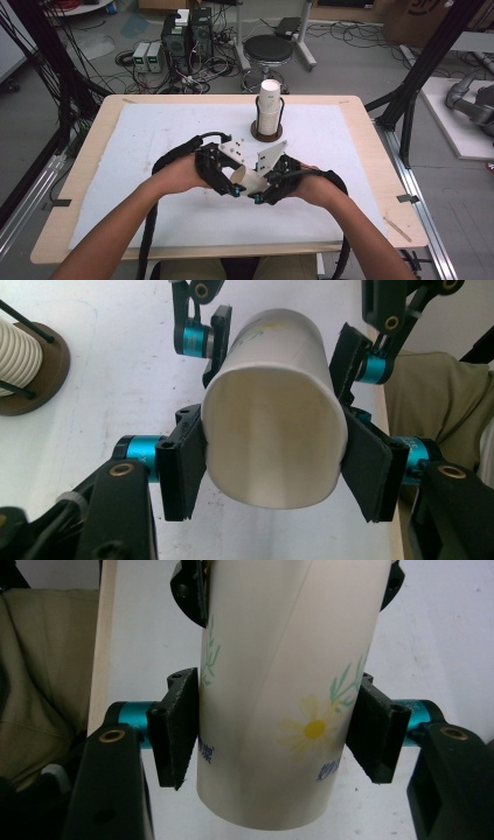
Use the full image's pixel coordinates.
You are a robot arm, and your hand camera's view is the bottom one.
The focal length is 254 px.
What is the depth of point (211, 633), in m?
0.07
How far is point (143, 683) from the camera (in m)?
0.21
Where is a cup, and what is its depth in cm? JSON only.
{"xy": [268, 647], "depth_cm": 6.0}
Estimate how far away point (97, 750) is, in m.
0.06
